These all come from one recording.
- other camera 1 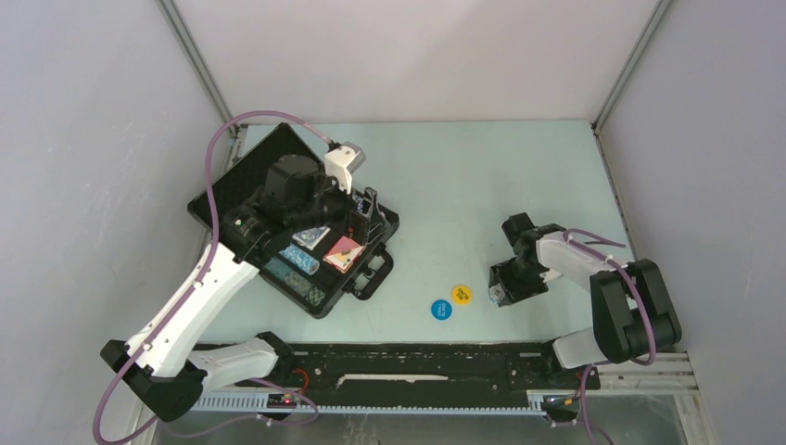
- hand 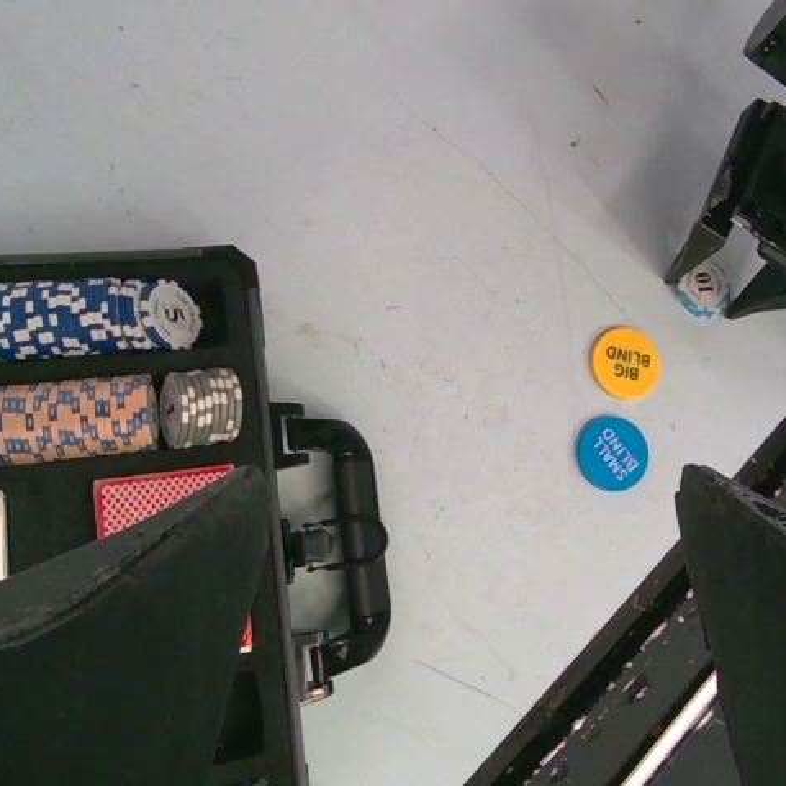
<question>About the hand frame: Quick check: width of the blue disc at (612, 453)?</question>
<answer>5.2 cm</answer>
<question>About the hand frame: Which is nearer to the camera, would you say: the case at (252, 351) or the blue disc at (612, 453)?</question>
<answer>the case</answer>
